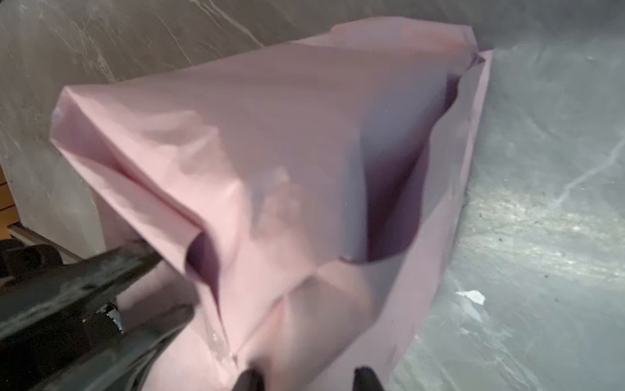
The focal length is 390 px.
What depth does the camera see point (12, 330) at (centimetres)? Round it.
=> It's roughly 9 cm from the lens.
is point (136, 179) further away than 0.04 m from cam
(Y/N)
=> Y.
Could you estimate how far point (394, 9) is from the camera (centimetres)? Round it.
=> The camera is 17 cm from point (394, 9).
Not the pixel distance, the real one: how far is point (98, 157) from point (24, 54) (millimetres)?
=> Approximately 401 mm.
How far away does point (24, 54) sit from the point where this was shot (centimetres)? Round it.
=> Depth: 38 cm.
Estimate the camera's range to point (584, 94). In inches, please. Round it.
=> Its depth is about 6 in.
